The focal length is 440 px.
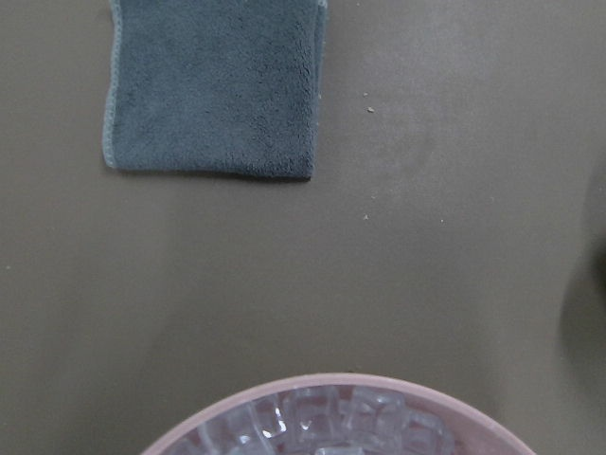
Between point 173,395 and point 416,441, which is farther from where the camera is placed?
point 173,395

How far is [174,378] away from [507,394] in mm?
192

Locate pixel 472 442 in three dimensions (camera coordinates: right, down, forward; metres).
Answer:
(0.071, 0.091, 0.185)

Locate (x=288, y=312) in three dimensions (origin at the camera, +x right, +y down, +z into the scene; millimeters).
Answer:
(-9, 51, 257)

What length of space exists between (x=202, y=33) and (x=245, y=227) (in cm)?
12.2

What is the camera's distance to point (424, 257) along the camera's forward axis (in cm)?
26.5

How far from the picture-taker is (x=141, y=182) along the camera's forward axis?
26.4 centimetres

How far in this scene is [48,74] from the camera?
0.270m

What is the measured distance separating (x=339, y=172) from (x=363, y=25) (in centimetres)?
9.9

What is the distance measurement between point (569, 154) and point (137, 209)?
0.888ft

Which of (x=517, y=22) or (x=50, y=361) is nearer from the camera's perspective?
(x=50, y=361)

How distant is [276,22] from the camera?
0.891ft

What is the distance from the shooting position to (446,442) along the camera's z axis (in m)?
0.191

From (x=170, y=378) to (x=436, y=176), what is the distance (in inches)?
7.81

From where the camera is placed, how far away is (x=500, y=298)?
0.263 m

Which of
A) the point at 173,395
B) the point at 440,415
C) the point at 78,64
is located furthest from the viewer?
the point at 78,64

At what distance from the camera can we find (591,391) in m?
0.257

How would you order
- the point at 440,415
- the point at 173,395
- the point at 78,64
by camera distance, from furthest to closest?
the point at 78,64
the point at 173,395
the point at 440,415

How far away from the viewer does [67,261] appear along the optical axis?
0.256 metres

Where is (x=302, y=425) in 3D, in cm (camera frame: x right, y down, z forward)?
(-0.1, 8.8, 19.5)

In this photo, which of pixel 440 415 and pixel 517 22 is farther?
pixel 517 22

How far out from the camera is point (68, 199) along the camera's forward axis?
0.260 metres

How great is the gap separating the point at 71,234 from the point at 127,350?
0.076 metres
